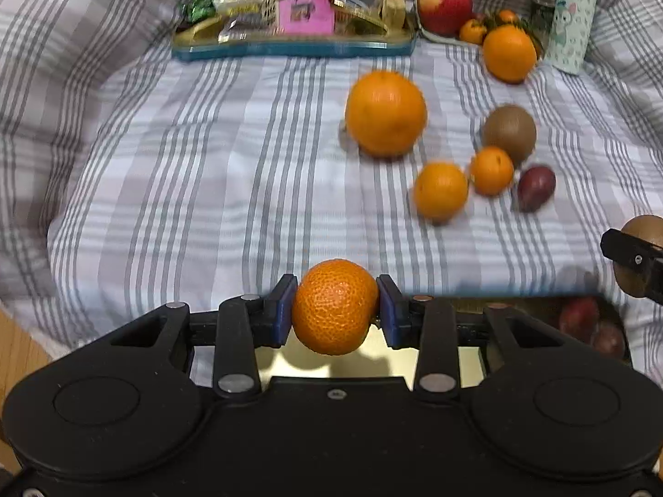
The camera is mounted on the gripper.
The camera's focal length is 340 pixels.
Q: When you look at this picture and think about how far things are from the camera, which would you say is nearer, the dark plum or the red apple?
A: The dark plum.
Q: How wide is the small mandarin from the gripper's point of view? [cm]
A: 3.1 cm.
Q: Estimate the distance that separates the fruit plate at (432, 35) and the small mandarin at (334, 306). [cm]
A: 40.2 cm.
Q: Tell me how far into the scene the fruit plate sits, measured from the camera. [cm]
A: 40.2 cm.
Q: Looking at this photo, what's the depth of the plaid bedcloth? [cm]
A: 26.4 cm.
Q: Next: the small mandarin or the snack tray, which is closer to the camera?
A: The small mandarin.
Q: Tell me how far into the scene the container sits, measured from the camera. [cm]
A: 21.3 cm.
